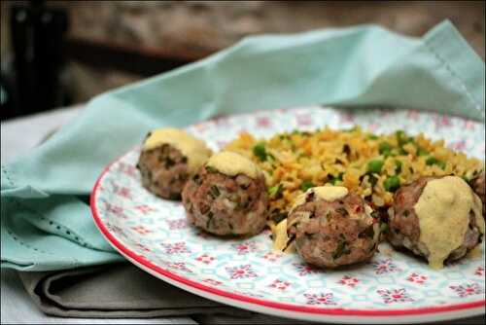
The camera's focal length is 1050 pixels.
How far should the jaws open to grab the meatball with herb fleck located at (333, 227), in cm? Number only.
4.4
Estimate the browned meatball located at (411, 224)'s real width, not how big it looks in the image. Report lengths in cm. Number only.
4.3
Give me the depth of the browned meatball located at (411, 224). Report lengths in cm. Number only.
50.6
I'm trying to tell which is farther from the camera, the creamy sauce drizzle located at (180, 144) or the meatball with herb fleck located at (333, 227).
creamy sauce drizzle
